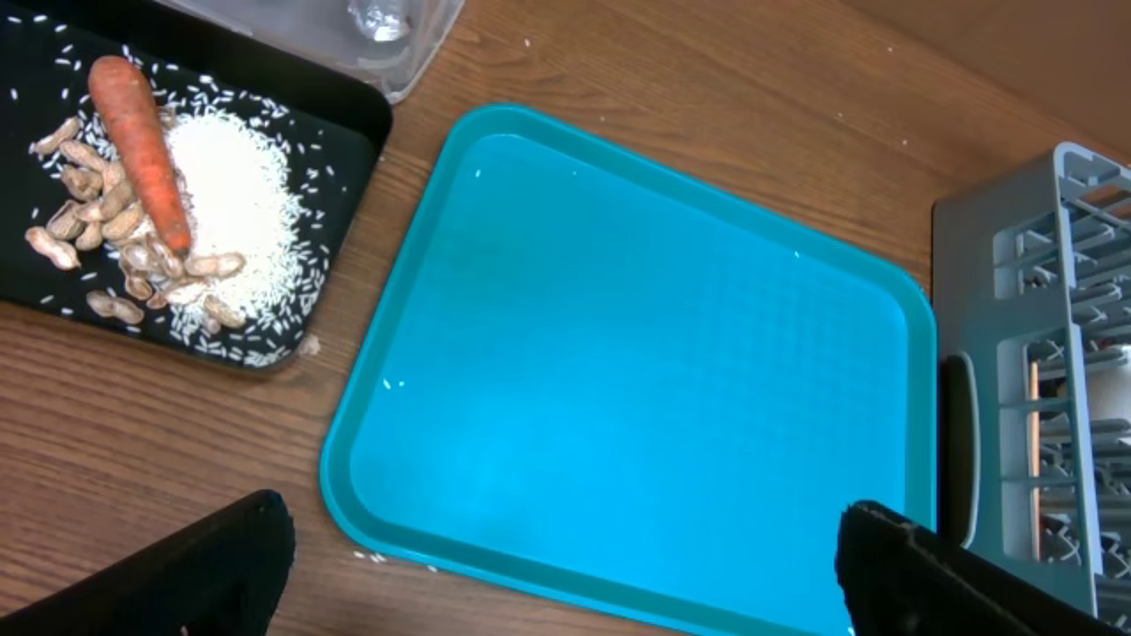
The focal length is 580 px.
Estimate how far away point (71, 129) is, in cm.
32.4
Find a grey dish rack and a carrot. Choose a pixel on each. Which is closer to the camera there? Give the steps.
Grey dish rack: pixel (1031, 281), depth: about 43.2 cm
Carrot: pixel (119, 85), depth: about 31.4 cm
Comparison: 31.4 < 43.2
Closer to the camera: carrot
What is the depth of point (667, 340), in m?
0.402
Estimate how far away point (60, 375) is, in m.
0.292
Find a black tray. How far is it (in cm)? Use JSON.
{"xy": [340, 113], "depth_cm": 36.7}
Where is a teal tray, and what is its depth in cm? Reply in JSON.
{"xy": [642, 387], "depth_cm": 38.6}
